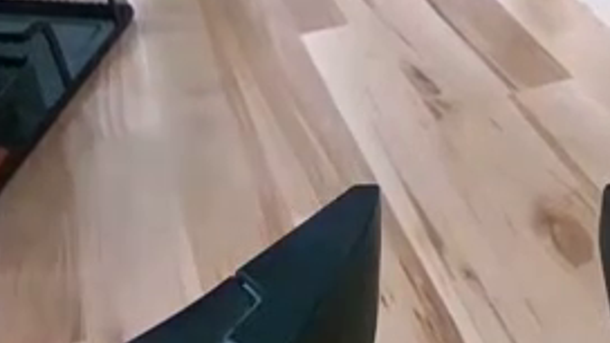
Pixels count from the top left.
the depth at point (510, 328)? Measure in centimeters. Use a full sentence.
Seen from the camera, point (510, 328) lies at a depth of 28.1 centimeters.
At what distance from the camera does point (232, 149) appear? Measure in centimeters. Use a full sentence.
The distance between the lens and point (232, 149) is 37.5 centimeters.
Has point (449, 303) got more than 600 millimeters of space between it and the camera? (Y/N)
N
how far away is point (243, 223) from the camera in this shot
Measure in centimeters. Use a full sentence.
The distance between the lens and point (243, 223) is 33.8 centimeters.
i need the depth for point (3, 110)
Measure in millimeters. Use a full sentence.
Looking through the camera, point (3, 110) is about 376 millimeters away.
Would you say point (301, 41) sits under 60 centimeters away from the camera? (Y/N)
Y
